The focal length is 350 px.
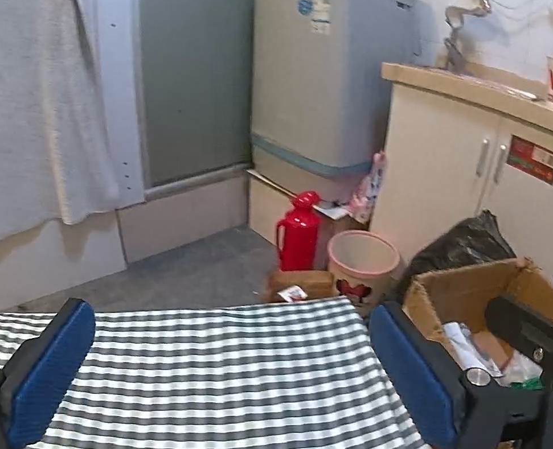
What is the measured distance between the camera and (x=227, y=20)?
3.719ft

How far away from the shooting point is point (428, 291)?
0.40 meters

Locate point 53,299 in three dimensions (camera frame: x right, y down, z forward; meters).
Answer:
(-0.808, 0.289, 1.086)

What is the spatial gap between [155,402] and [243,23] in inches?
50.38

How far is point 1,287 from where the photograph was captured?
0.95 m

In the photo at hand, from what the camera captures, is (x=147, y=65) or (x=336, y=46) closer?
(x=336, y=46)

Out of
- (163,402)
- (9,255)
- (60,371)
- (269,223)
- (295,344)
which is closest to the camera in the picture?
(60,371)

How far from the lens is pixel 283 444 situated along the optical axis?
30.3 cm

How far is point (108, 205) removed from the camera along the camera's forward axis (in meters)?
1.09

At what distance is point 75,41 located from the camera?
770 millimetres

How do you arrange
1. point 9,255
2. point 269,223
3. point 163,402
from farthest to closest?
point 269,223 > point 9,255 > point 163,402

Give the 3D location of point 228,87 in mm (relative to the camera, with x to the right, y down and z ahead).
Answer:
(-176, -526, 1268)

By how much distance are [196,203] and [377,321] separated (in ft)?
4.40

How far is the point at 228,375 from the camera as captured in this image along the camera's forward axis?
0.37m

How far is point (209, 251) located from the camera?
1.43m

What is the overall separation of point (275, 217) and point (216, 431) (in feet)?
3.76

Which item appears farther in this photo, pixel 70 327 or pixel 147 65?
pixel 147 65

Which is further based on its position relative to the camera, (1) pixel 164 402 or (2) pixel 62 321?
(1) pixel 164 402

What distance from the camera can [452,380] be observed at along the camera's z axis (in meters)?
0.07

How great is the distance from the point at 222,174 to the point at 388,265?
0.75 metres

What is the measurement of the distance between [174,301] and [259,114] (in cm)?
76.4

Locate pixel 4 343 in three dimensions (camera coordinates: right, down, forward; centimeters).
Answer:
(-34.9, 16.5, 34.0)

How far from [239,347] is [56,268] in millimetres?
999
